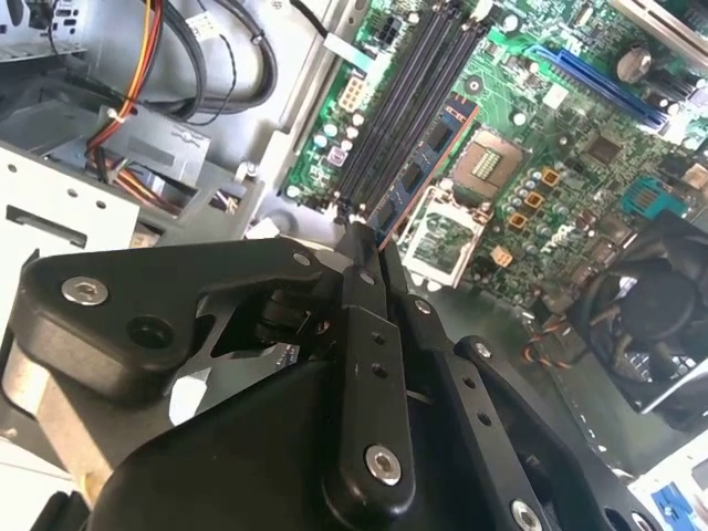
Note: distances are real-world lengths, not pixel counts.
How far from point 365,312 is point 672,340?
221mm

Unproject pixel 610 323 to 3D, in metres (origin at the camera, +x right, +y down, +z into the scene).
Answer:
(0.163, 0.037, 0.275)

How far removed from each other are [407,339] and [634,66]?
0.880 feet

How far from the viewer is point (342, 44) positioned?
0.827ft

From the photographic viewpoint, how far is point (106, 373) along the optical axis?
6.4 centimetres

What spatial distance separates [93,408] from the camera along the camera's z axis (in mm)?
64

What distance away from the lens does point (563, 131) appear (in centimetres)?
29.5

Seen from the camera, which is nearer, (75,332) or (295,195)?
(75,332)

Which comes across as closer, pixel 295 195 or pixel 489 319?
pixel 295 195

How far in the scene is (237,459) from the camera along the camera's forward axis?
61 mm

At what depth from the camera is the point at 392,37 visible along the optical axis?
0.253 metres

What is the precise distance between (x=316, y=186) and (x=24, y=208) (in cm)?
18.2

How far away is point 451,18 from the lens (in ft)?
0.829

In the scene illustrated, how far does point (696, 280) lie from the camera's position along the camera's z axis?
0.236 m

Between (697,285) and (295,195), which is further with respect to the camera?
(295,195)

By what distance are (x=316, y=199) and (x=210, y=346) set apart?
0.764ft

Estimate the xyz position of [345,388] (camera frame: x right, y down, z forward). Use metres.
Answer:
(-0.001, 0.021, 0.074)

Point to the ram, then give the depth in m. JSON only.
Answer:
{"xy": [425, 155], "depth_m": 0.145}
